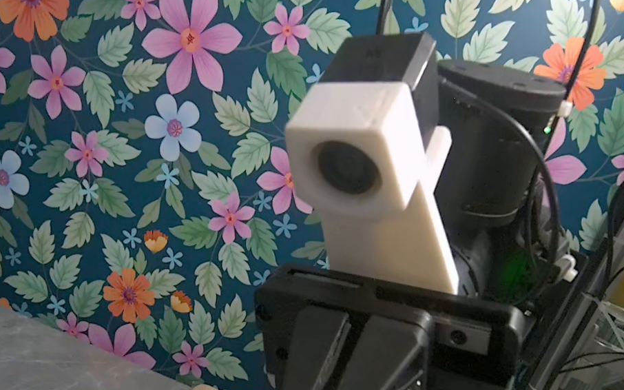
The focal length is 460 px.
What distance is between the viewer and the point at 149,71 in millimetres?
705

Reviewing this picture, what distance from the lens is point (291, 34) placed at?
2.228 feet

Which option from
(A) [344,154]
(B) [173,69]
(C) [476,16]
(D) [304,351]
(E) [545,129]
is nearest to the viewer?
(A) [344,154]

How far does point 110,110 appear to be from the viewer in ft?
2.350

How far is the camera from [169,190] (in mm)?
722

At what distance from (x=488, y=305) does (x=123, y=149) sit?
66.7 cm

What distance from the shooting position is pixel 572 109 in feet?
2.131

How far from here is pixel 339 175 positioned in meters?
0.142

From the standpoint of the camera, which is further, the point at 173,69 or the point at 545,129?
the point at 173,69

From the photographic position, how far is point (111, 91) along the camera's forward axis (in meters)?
0.713

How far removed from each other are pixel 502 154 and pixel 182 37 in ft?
1.913

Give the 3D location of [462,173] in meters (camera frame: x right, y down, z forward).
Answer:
(0.068, -0.007, 0.219)

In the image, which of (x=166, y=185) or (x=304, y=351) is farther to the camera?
(x=166, y=185)

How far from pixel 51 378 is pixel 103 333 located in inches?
6.90

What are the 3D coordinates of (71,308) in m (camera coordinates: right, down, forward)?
(-0.411, 0.182, 0.753)

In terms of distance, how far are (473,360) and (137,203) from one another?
0.658 metres

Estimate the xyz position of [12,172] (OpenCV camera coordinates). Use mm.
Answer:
(-484, -31, 739)

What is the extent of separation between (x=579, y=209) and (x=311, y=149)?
64.1 centimetres

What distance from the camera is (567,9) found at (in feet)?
2.098

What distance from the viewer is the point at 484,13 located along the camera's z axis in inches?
25.61

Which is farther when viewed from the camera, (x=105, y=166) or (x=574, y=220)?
(x=105, y=166)

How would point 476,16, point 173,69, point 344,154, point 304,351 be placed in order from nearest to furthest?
point 344,154, point 304,351, point 476,16, point 173,69

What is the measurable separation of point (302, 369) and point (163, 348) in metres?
0.674
